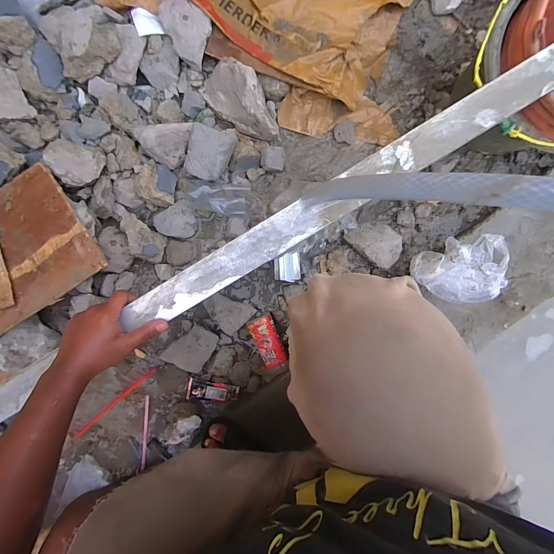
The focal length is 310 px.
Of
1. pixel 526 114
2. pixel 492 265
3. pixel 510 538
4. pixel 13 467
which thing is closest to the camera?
pixel 510 538

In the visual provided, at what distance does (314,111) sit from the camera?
0.667 meters

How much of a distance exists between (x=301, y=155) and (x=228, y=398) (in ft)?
1.863

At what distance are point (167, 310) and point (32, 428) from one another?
19.6 centimetres

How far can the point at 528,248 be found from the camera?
1.990 feet

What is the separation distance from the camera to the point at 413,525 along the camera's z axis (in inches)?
8.24

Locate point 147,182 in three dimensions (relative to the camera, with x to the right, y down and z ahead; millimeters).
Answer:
(-269, -197, 640)

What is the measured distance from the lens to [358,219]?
66.7 cm

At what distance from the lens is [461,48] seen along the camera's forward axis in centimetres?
66.8

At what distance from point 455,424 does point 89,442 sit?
810 millimetres

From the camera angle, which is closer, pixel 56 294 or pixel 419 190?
pixel 419 190

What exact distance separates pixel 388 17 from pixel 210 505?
34.35 inches

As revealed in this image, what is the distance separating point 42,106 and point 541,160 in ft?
3.416

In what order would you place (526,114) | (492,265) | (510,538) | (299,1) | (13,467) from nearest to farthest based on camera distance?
1. (510,538)
2. (13,467)
3. (526,114)
4. (492,265)
5. (299,1)

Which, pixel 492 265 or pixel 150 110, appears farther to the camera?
pixel 150 110

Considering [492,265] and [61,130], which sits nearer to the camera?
[492,265]

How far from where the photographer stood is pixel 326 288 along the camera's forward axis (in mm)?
252

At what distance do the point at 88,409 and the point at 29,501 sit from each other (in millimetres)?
423

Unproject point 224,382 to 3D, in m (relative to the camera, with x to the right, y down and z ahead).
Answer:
(-0.118, 0.236, 0.690)

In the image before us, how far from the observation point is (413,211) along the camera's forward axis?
654 mm

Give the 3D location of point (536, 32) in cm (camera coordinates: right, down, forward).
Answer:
(34.9, -33.0, 41.4)

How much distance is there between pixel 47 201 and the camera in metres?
0.582

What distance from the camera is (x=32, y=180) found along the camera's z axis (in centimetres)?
58.6
